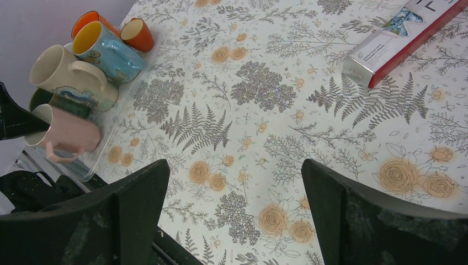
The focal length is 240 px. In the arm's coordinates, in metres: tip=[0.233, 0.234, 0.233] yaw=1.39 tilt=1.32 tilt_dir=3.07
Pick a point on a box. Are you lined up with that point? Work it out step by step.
Box: pixel (394, 41)
Spot straight below the gripper: (298, 206)
Error right in the picture ≈ 0.156 m
Error up in the picture ≈ 0.197 m
Picture right, in the arm's axes = (cos(yaw), sin(yaw)) = (cos(1.39), sin(1.39)) = (0.180, 0.984)
Picture up, in the arm's axes = (-sin(yaw), cos(yaw)) = (-0.984, 0.180)
Move = error right × picture right + error up × picture up = 0.156 × (0.180, 0.984) + 0.197 × (-0.984, 0.180) = (-0.166, 0.189) m
New position = tip + move = (0.233, 0.234) + (-0.166, 0.189) = (0.067, 0.423) m
Distance to move = √((-0.166)² + 0.189²) = 0.252 m
Lined up (within 0.02 m)? 0.252 ≥ 0.02, so no
